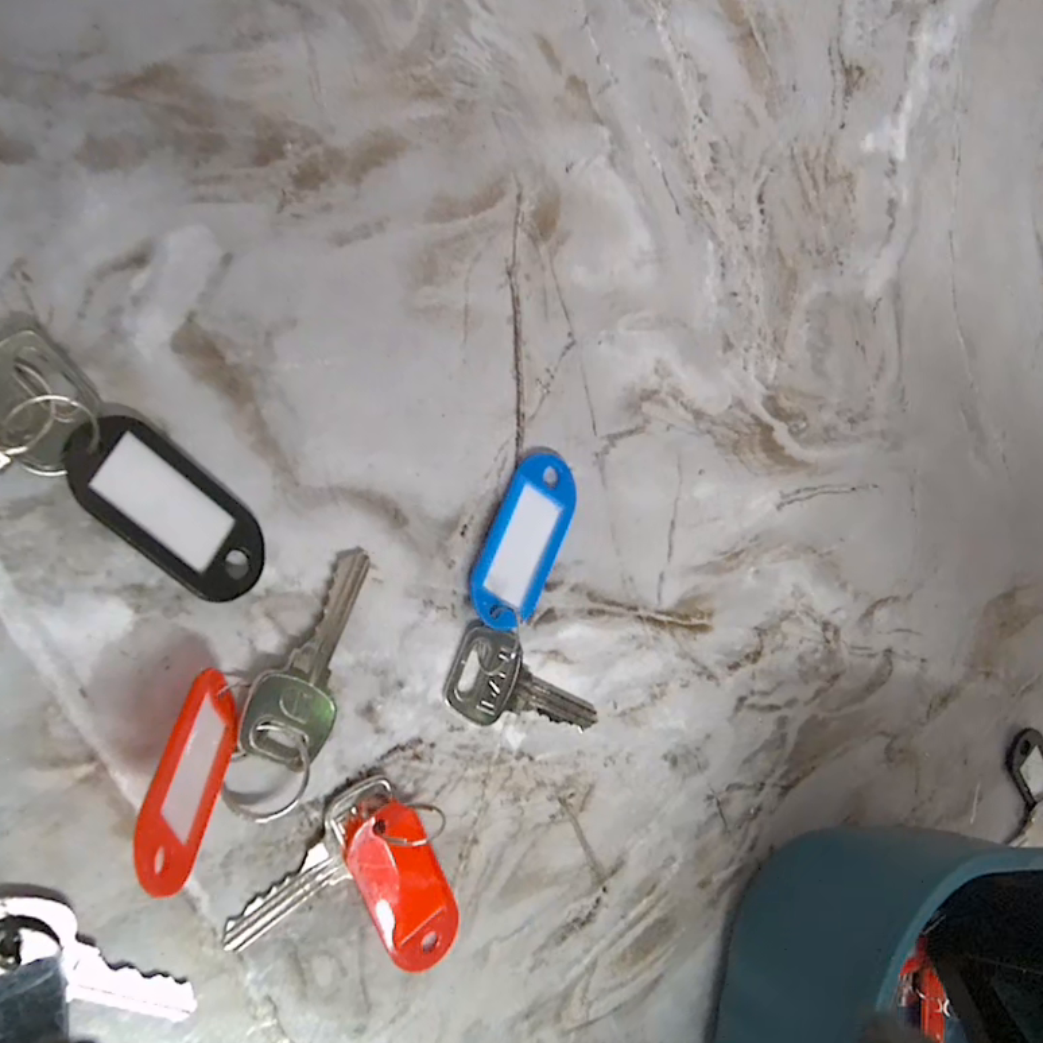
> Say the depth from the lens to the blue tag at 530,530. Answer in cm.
24.9cm
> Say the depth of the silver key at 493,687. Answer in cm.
25.0cm
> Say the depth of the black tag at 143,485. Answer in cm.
19.5cm
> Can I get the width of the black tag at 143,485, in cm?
2.1cm
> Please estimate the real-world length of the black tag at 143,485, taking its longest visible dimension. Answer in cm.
4.8cm
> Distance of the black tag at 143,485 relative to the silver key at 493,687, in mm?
105mm
